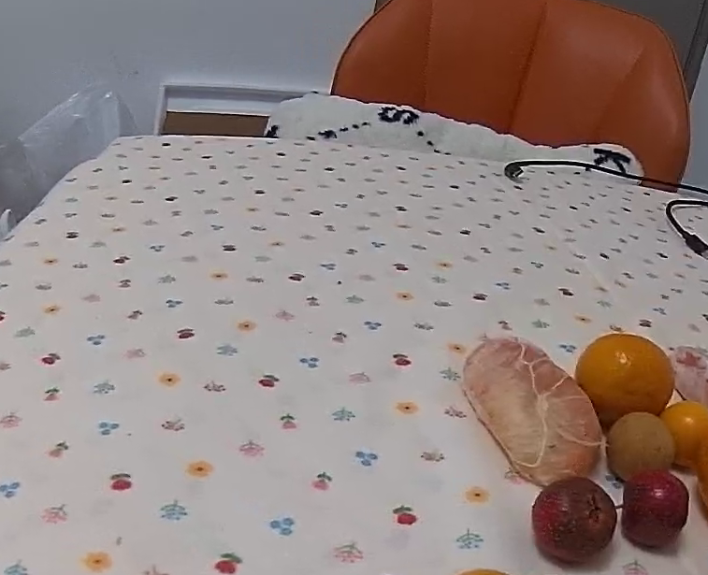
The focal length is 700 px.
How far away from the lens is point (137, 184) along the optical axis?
0.428m

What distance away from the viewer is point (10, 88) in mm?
1607

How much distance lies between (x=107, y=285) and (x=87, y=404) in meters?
0.090

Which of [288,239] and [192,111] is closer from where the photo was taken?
[288,239]

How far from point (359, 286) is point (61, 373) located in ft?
0.475

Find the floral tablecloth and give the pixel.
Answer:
(156, 385)

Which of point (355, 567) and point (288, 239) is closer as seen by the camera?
point (355, 567)

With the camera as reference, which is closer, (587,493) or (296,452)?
(587,493)

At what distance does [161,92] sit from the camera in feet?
5.434

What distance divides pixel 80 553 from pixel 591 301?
277 millimetres

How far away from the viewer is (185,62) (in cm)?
164.2

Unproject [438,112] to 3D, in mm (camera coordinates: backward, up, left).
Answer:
(-940, 244, -108)

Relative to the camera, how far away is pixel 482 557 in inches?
7.39

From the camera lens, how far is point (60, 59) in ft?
5.229

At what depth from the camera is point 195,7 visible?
1584mm

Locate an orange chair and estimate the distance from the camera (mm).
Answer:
(521,63), 925 mm

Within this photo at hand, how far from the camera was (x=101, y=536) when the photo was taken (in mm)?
181

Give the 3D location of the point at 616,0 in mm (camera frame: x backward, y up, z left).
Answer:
(-1614, 776, -633)

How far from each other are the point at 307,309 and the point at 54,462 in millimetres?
135
